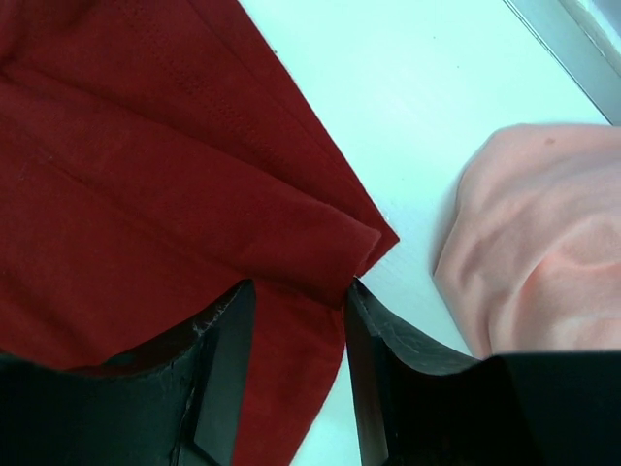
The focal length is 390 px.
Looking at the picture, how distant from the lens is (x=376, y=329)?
9.2 cm

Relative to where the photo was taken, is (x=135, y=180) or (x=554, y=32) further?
(x=554, y=32)

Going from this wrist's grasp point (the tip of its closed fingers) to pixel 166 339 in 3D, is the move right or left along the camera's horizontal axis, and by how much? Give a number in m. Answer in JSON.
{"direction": "left", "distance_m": 0.028}

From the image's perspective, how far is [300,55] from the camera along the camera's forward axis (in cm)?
17.7

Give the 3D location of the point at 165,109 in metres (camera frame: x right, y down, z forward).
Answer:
(-0.067, -0.057, 0.173)

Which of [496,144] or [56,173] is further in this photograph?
[496,144]

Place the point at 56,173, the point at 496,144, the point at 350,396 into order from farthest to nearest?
the point at 350,396, the point at 496,144, the point at 56,173

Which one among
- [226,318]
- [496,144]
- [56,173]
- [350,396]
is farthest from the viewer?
[350,396]

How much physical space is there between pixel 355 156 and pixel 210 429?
0.143m

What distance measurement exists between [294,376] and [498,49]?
0.198m

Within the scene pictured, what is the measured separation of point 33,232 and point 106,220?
0.106 feet

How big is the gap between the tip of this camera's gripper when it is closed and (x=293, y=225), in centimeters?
4.0

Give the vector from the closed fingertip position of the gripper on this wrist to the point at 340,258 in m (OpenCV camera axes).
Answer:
(0.018, -0.009, 0.031)

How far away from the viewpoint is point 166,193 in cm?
17.5

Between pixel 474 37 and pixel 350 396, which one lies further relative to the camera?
pixel 350 396

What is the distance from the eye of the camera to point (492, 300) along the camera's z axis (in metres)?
0.187

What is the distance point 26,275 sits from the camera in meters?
0.178

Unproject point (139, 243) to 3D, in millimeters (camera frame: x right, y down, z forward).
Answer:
(-84, 4, 184)

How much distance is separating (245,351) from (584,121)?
211 millimetres

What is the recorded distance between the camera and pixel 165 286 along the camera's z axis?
0.621 ft

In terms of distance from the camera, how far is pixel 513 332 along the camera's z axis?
0.188 metres

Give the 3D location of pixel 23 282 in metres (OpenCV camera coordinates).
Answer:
(-0.136, 0.022, 0.179)

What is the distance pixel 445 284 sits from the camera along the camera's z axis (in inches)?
7.92

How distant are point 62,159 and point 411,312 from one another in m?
0.188

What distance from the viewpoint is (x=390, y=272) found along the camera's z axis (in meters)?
0.207

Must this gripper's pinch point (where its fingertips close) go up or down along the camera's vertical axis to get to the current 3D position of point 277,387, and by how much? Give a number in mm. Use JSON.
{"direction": "down", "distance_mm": 63}

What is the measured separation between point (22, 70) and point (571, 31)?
269 mm
